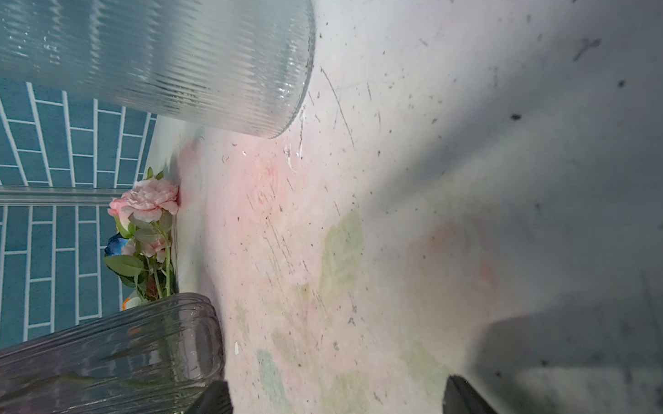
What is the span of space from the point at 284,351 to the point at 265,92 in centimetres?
15.1

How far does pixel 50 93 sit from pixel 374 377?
2.157 feet

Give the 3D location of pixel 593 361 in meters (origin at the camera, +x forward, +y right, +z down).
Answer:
(0.077, 0.066, 0.036)

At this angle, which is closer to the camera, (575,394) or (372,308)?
(575,394)

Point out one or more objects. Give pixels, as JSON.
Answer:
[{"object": "smoky ribbed glass vase", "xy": [54, 371]}, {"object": "clear ribbed glass cylinder", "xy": [100, 27]}]

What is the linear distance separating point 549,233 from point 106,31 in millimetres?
184

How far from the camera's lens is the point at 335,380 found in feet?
0.521

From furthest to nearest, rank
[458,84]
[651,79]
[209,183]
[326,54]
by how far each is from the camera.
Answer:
[209,183]
[326,54]
[458,84]
[651,79]

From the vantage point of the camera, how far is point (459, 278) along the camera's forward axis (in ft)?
0.345

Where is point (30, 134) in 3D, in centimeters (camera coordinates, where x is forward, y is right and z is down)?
(57.0, -56.2, -12.6)

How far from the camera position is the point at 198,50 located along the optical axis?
152 mm

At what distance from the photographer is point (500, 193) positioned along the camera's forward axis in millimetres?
95

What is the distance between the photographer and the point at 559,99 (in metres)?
0.084

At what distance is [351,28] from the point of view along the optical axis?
0.148 meters

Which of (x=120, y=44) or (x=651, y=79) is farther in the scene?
(x=120, y=44)

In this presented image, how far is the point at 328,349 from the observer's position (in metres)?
0.163

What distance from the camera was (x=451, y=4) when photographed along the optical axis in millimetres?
109

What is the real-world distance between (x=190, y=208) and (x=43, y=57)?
25.9 centimetres
